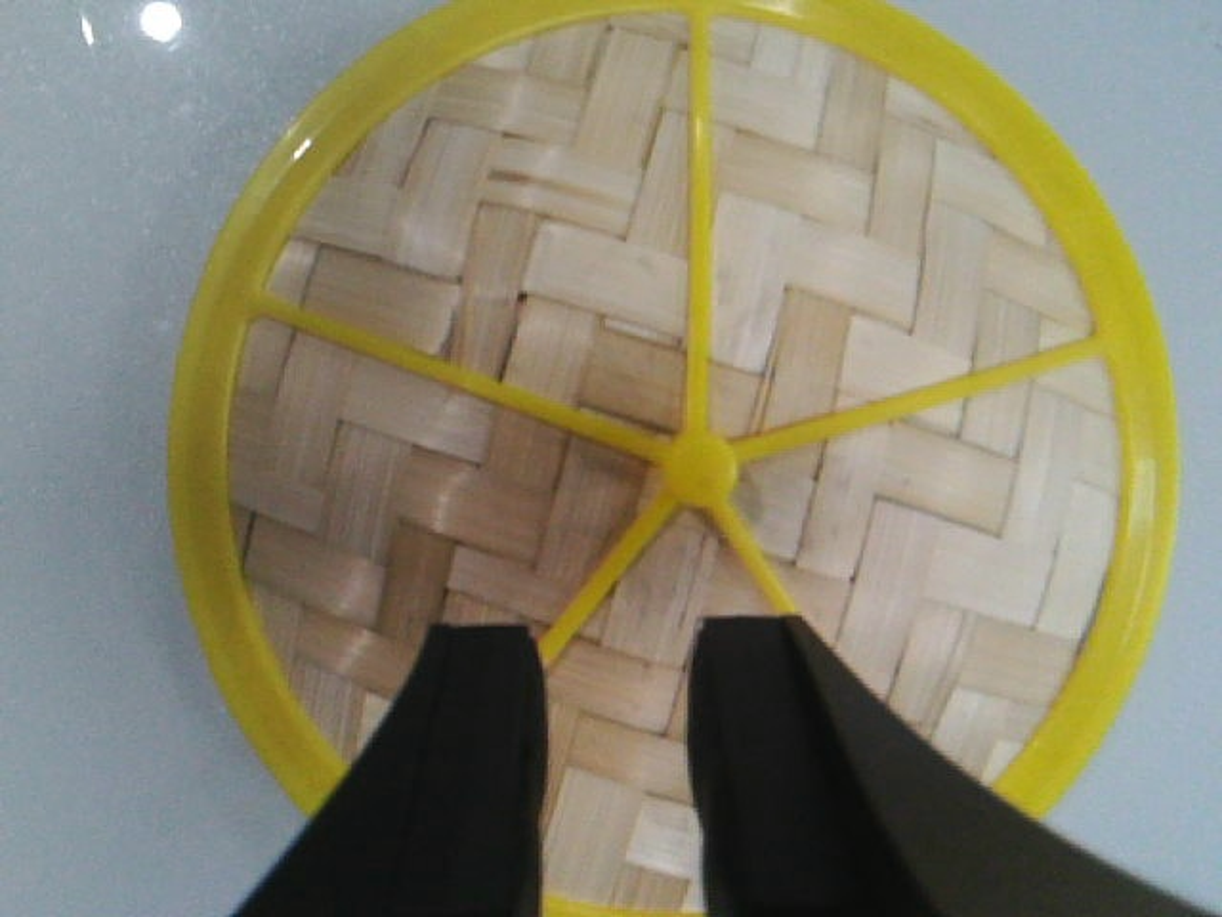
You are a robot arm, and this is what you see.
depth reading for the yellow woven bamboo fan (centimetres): 18.7
